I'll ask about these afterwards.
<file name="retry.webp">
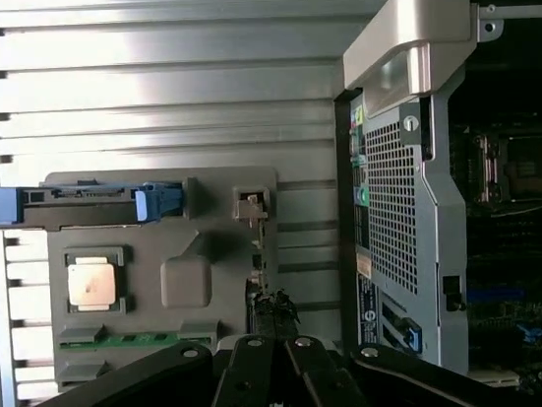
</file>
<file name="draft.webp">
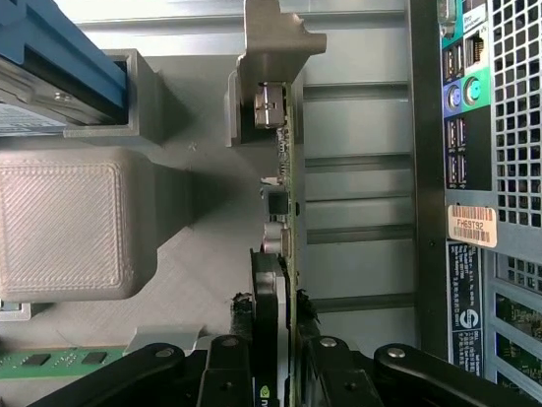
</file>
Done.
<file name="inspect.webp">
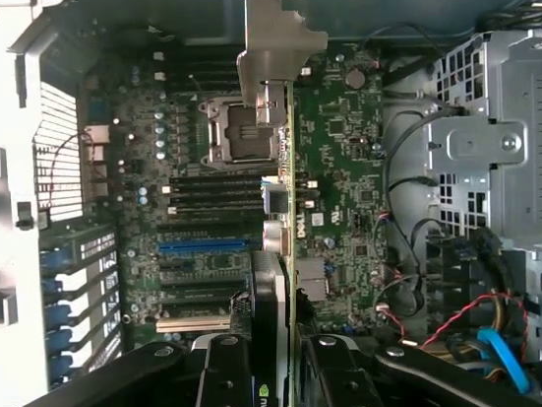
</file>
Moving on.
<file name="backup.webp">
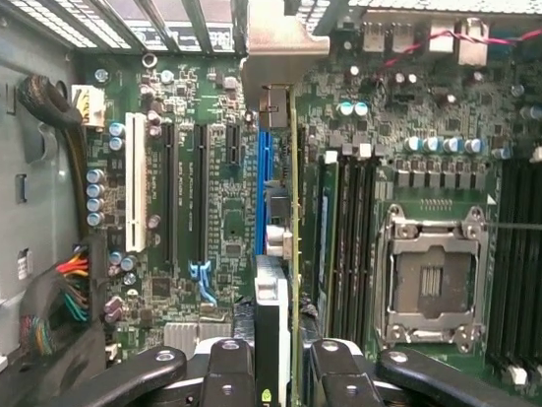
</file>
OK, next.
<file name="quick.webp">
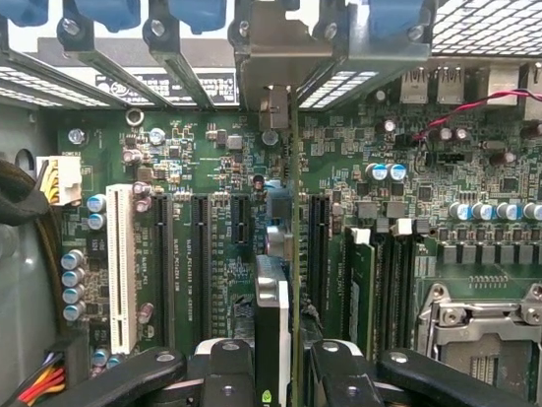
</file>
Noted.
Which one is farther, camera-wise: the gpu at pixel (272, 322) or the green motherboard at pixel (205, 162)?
The green motherboard is further.
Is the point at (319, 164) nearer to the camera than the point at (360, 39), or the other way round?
That's the point at (360, 39).
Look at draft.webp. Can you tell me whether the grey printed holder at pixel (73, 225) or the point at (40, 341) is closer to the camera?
The grey printed holder at pixel (73, 225) is in front.
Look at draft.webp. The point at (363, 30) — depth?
It's about 216 mm away.
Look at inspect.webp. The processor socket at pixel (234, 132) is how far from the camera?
The camera is 401 mm from the processor socket at pixel (234, 132).
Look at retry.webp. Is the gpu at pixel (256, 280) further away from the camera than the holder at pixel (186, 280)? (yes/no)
Yes
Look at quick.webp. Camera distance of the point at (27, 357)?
Close to 180 mm.
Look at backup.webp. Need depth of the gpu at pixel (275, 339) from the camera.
About 127 mm.
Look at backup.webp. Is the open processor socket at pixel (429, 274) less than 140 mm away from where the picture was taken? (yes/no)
No
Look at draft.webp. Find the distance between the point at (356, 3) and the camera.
Somewhere near 215 mm.
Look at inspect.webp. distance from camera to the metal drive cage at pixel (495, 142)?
The depth is 343 mm.
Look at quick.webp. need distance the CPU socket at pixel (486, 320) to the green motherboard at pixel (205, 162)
Around 173 mm.
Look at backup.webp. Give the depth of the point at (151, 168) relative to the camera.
Somewhere near 247 mm.
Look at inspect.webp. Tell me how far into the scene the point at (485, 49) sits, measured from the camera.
Maybe 340 mm.
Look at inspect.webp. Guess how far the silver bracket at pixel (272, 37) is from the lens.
It's about 124 mm away.
